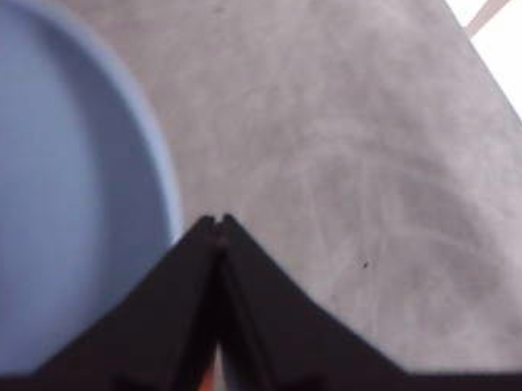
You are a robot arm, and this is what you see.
| distance from fingertips to the blue plate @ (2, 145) | 23.8 centimetres |
